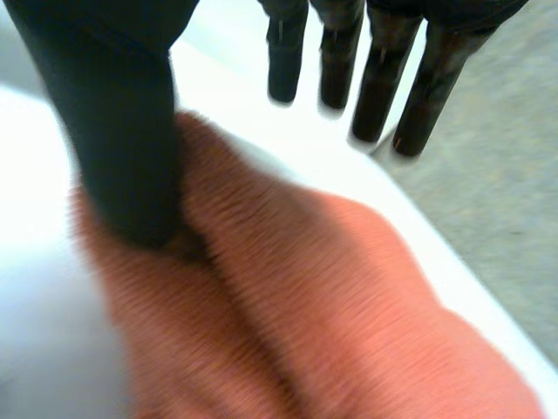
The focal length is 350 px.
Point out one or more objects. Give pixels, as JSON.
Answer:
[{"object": "cloth", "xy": [349, 297]}]

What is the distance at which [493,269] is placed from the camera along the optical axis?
1.966ft

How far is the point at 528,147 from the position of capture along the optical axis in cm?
60.9

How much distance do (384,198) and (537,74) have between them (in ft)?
1.201

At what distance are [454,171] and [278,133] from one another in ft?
1.302

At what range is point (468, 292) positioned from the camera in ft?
1.775

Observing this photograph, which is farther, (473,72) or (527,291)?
(473,72)

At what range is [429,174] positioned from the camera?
74.0 cm

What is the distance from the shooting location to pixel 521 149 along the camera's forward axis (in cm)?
61.7

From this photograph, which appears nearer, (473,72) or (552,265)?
(552,265)

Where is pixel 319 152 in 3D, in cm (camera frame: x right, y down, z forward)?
(7.5, -9.4, 59.5)

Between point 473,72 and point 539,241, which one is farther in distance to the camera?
point 473,72

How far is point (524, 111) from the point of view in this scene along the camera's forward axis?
0.630 meters

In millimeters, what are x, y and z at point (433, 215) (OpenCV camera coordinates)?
(326, 18, 707)

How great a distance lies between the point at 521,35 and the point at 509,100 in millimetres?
139

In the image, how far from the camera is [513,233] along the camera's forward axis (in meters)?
0.593

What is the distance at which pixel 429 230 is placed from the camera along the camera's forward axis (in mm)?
671

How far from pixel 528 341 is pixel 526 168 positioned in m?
0.293
